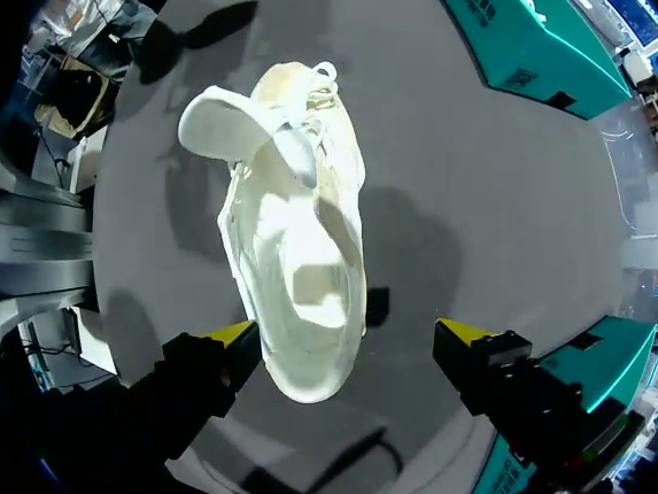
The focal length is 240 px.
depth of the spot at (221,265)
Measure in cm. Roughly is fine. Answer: 24cm
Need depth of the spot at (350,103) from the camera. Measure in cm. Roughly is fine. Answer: 24cm
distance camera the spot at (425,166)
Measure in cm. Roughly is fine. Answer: 23cm
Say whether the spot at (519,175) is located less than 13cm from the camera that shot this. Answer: Nope
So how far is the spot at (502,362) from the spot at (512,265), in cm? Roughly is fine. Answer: 24cm
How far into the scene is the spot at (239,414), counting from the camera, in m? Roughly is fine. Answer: 0.24m
